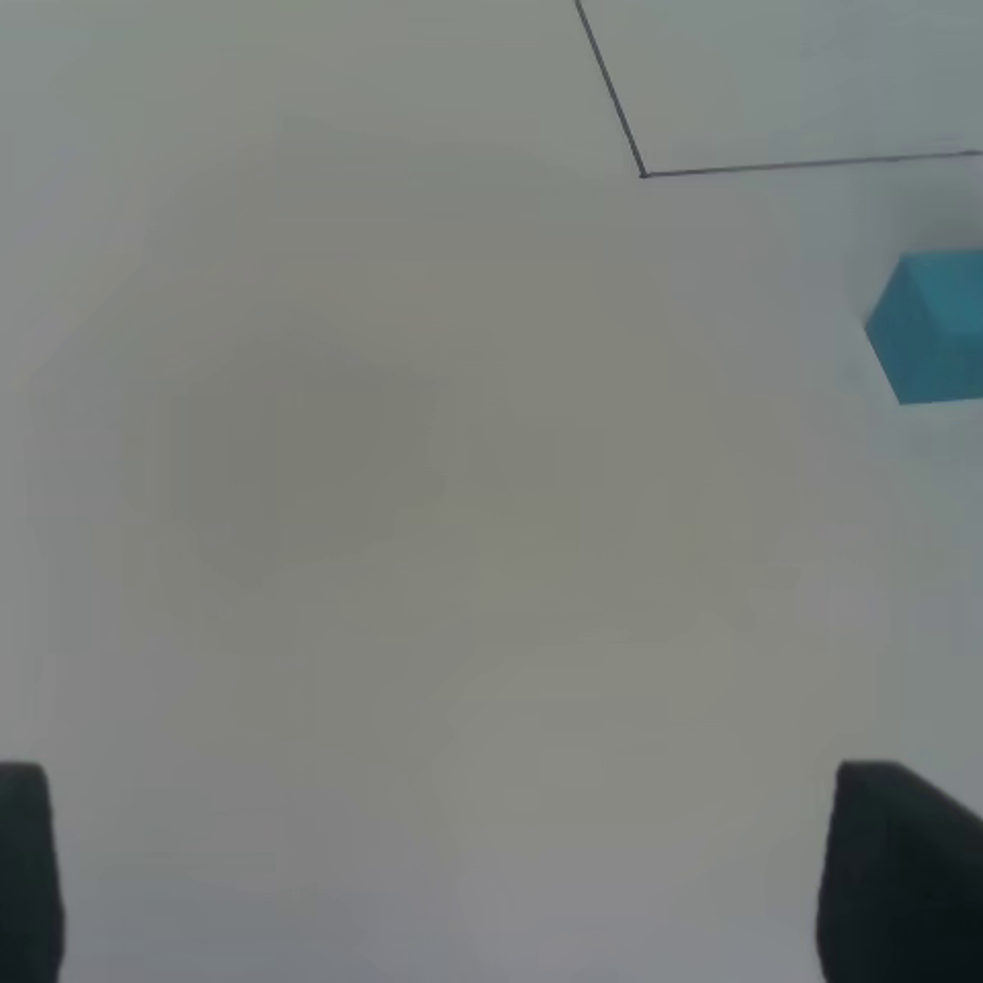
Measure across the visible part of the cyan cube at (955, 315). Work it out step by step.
Physical span ≈ 5.3 cm
Edge pixels: (952, 253), (960, 398)
Span in pixels = √((960 − 952)² + (398 − 253)²) = 145 px
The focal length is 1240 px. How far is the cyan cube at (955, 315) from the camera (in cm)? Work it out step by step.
Distance from the camera = focal length × physical span ÷ span in pixels = 1240 × 5.3 ÷ 145 = 45.3 cm
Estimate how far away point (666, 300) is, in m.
0.488
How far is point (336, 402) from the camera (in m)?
0.445
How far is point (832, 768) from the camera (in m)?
0.367
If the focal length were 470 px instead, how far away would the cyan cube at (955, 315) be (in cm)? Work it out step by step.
Distance from the camera = focal length × physical span ÷ span in pixels = 470 × 5.3 ÷ 145 = 17.2 cm
